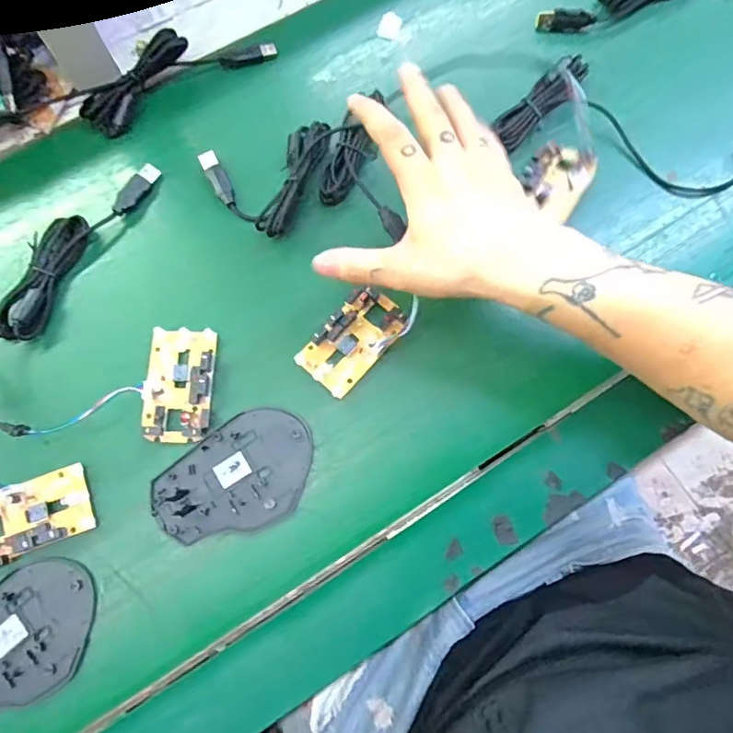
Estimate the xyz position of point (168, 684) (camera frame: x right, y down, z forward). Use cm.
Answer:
(-12.3, 19.7, 33.1)

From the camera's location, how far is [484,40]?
0.46m

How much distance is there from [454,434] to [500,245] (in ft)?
0.43

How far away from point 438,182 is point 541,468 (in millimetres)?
194

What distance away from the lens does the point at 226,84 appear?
443 mm

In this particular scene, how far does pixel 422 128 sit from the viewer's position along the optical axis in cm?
33.9

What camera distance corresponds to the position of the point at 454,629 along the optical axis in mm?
422

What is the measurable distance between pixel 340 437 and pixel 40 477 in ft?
0.66

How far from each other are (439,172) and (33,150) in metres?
0.34

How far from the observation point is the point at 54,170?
1.412ft

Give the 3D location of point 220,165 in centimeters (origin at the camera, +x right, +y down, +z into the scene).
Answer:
(-11.5, -15.8, 41.8)

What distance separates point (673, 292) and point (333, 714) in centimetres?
43.2

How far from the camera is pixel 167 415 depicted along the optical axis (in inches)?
14.37

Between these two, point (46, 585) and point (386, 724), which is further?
point (386, 724)

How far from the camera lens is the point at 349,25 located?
0.46 metres

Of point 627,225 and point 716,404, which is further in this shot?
point 627,225

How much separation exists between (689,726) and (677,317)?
0.20m

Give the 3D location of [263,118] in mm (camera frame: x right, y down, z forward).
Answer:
(-84, -202, 434)

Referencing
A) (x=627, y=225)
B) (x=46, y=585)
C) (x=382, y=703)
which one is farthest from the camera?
(x=382, y=703)

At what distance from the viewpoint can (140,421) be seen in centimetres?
36.1

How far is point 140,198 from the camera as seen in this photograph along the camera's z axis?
410mm

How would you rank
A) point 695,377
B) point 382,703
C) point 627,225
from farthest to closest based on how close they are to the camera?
point 382,703 → point 627,225 → point 695,377
